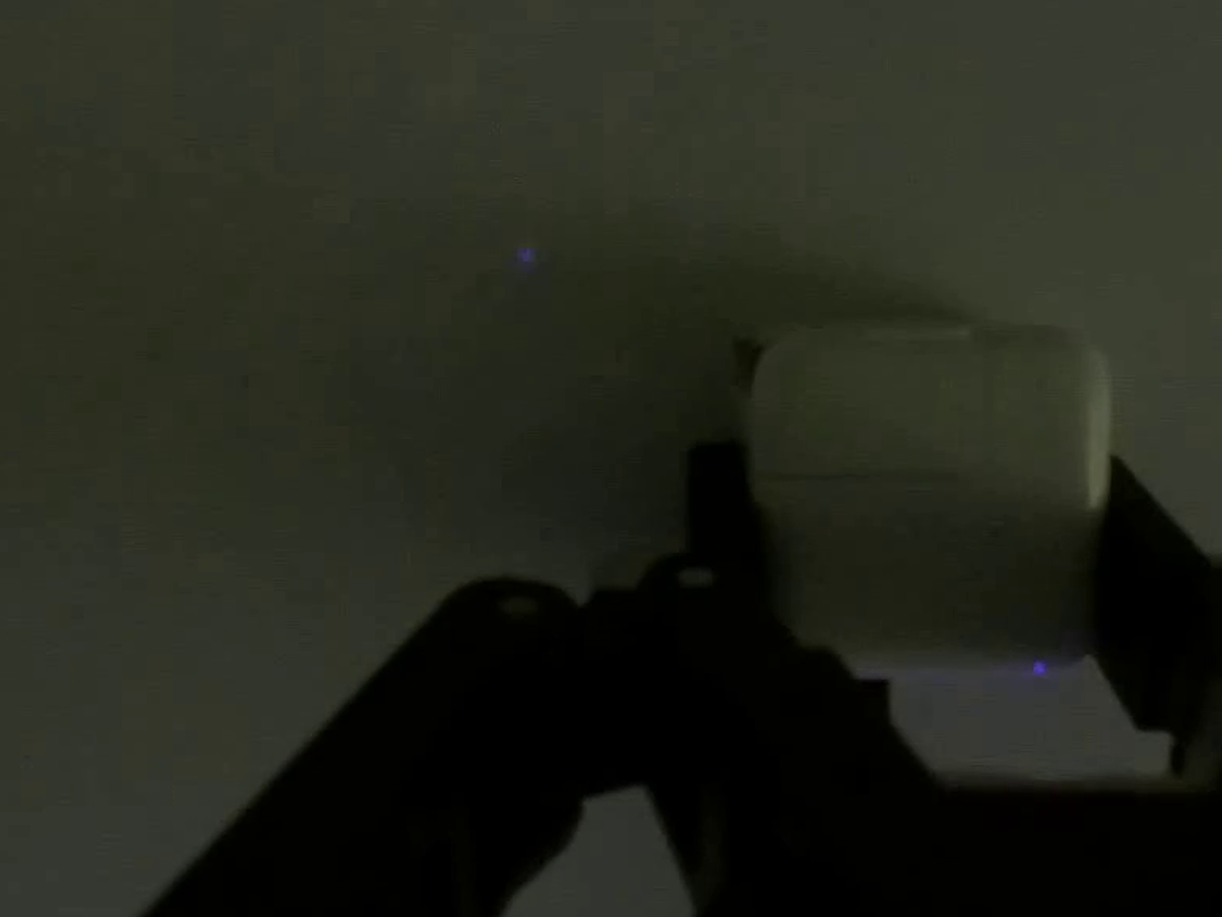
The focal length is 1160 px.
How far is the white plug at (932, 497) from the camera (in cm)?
14.5
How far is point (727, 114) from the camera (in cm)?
17.5
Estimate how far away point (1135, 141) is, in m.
0.18
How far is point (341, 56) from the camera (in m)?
0.17
